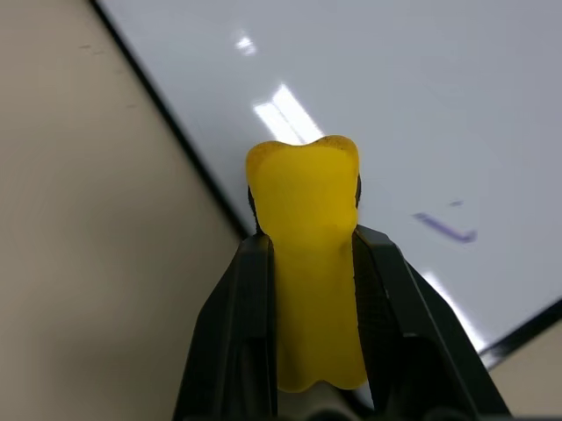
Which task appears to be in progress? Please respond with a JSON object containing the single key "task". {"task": "wiping marks off a whiteboard"}
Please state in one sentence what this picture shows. A black gripper holds a yellow, bone-shaped object in front of a glossy white board bearing purple marks.
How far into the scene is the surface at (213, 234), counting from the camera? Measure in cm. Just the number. 11.8
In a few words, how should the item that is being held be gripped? Securely, without excessive squeezing.
